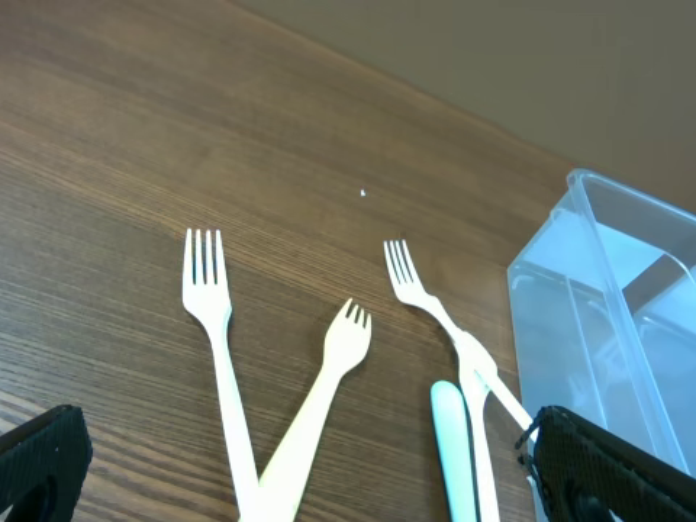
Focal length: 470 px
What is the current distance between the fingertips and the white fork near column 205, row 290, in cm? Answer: It measures 18.3 centimetres.
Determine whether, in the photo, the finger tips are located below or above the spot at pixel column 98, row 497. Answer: The finger tips appear above the spot at pixel column 98, row 497 in the photo.
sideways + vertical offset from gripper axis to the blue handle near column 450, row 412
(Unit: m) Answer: Move the gripper 0.079 metres right and 0.125 metres down.
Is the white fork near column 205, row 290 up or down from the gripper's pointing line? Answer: In the end effector's frame, pointing straight at the white fork near column 205, row 290 requires the gripper to move down.
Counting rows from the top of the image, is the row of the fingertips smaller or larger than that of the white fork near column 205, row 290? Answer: The row number is larger for the fingertips.
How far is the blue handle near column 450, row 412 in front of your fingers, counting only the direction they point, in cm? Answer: Estimated 13.5 centimetres.
